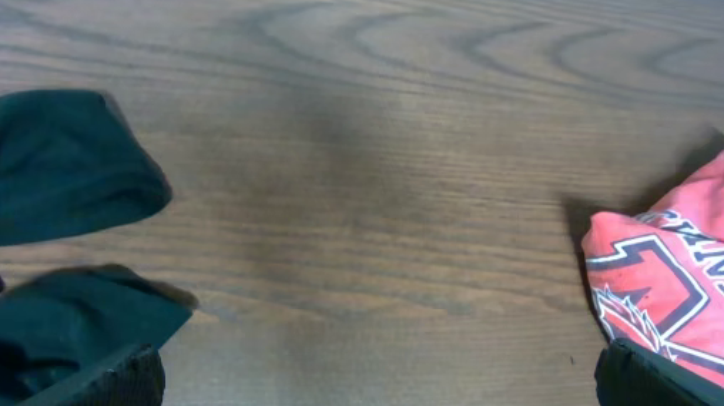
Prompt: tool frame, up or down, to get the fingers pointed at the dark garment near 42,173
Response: The gripper should go down.

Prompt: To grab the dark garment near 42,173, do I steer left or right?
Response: Pretty sure it's left.

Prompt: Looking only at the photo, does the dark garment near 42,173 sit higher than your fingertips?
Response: Yes.

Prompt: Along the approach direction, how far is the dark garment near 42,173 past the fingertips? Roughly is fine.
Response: Something like 8 inches.

